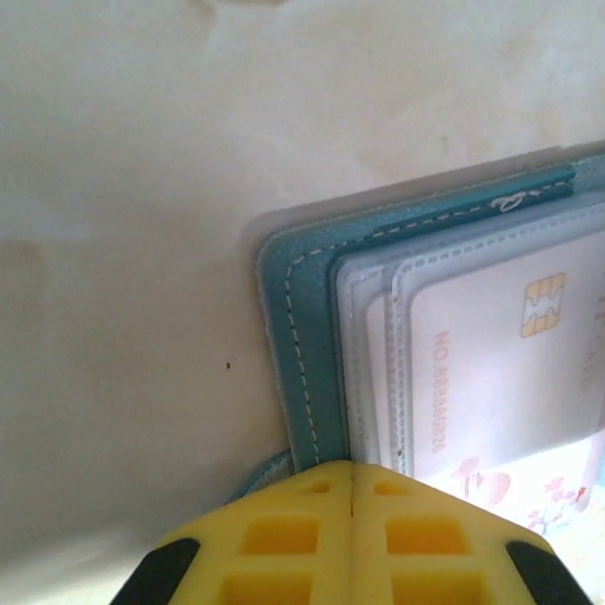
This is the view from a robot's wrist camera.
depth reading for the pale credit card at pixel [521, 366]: 9 cm
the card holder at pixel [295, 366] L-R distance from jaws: left: 1 cm
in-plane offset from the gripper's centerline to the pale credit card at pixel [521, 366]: right: 3 cm, up: 2 cm
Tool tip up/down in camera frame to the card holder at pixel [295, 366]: up
